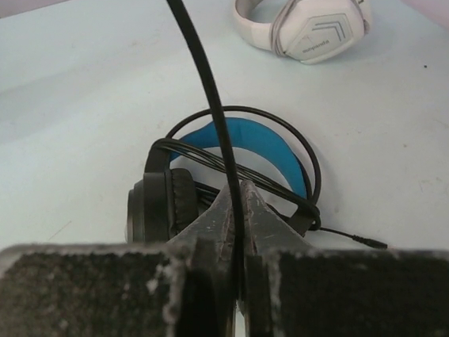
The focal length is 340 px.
(1) To slide the white headphones away from the centre of the photo, which side of it should you push on, right or left?
Solution: left
(2) Calling sorted(objects, key=lambda o: o.y) on pixel coordinates with y pointing down, which is first, the white headphones or the earcup?
Solution: the white headphones
(3) If I widen the canvas only on the side where the white headphones lies relative to the gripper, do I extend the right or left edge?
Solution: right
(4) Once the picture is rotated 180 degrees, which would have the smaller top-origin y pixel value, the earcup or the white headphones?
Solution: the earcup
